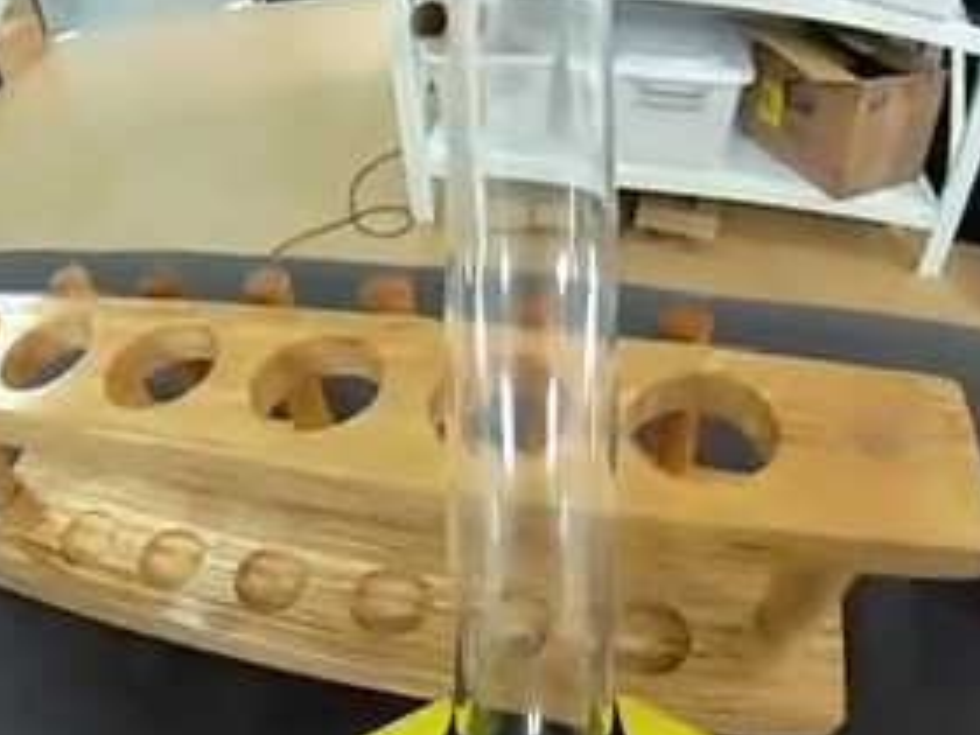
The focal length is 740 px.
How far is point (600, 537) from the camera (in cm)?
9.2
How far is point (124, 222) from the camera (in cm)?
170.4
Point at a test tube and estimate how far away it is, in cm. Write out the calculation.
Position in the image: (526, 411)
Edges: (449, 451), (614, 451)
Span in the image = 614 - 449 = 165 px
Physical span ≈ 2.0 cm
Distance = focal length · physical span / span in the image = 740 · 2.0 / 165 = 9.0 cm
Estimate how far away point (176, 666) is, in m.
0.164
